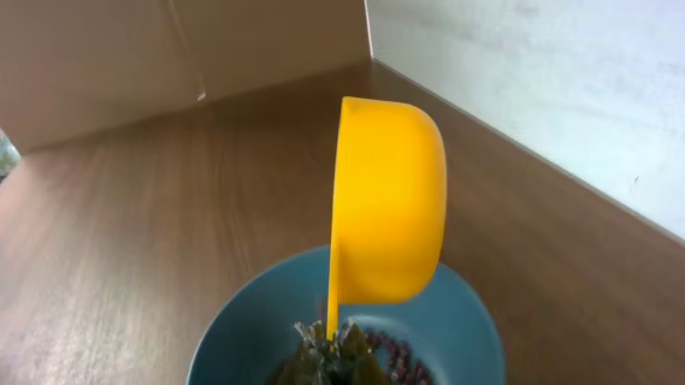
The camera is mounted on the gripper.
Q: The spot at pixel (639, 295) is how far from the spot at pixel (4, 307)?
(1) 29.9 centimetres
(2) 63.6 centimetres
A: (2) 63.6 centimetres
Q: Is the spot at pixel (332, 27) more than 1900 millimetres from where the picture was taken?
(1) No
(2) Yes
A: (1) No
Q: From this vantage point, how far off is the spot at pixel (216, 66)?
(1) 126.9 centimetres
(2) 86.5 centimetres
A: (2) 86.5 centimetres
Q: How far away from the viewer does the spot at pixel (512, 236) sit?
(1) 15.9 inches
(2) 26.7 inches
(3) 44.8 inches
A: (1) 15.9 inches
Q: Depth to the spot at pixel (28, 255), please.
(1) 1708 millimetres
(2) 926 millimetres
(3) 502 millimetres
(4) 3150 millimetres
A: (3) 502 millimetres
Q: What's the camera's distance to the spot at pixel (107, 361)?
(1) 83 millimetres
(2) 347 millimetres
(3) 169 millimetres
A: (2) 347 millimetres
